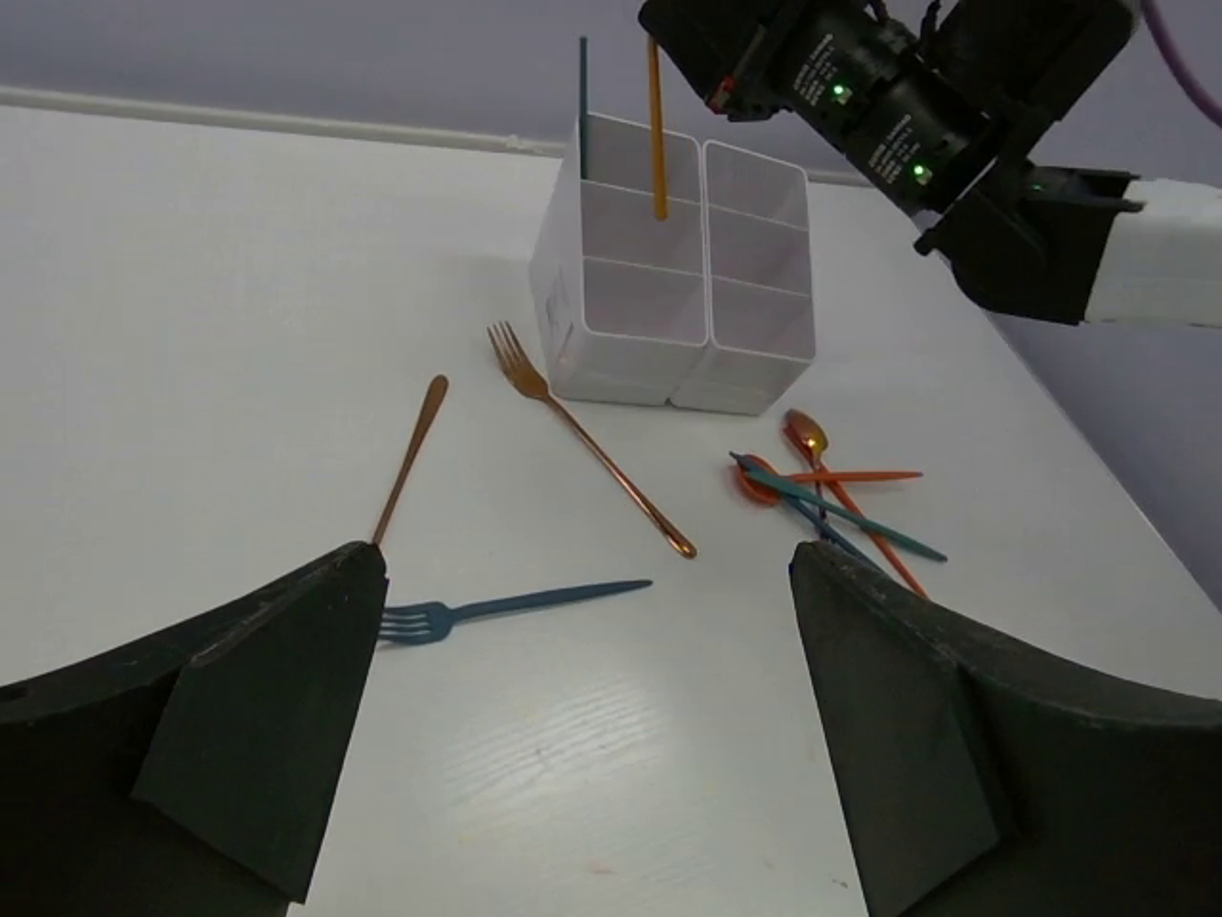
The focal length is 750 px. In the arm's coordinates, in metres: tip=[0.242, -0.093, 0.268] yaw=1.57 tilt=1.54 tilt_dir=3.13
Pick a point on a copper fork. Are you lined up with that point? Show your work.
Copper fork: at (516, 363)
Spot straight below the gripper: (402, 827)
Error right in the image ≈ 0.030 m
Error up in the image ≈ 0.310 m
Image right, in the arm's axes = (cos(yaw), sin(yaw)) = (cos(1.57), sin(1.57)) = (0.001, 1.000)
Image up, in the arm's axes = (-sin(yaw), cos(yaw)) = (-1.000, 0.001)
Move = error right × image right + error up × image up = 0.030 × (0.001, 1.000) + 0.310 × (-1.000, 0.001) = (-0.310, 0.030) m
New position = tip + move = (0.242, -0.093) + (-0.310, 0.030) = (-0.068, -0.063) m
Length of the move = √((-0.310)² + 0.030²) = 0.311 m
Lined up (within 0.02 m)? 0.311 ≥ 0.02, so no
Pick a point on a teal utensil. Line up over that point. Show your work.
Teal utensil: at (426, 621)
Spot straight below the gripper: (402, 827)
Error right in the image ≈ -0.004 m
Error up in the image ≈ 0.103 m
Image right, in the arm's axes = (cos(yaw), sin(yaw)) = (cos(1.57), sin(1.57)) = (0.001, 1.000)
Image up, in the arm's axes = (-sin(yaw), cos(yaw)) = (-1.000, 0.001)
Move = error right × image right + error up × image up = -0.004 × (0.001, 1.000) + 0.103 × (-1.000, 0.001) = (-0.103, -0.004) m
New position = tip + move = (0.242, -0.093) + (-0.103, -0.004) = (0.139, -0.097) m
Length of the move = √((-0.103)² + (-0.004)²) = 0.103 m
Lined up before moving (within 0.02 m)? 0.103 ≥ 0.02, so no
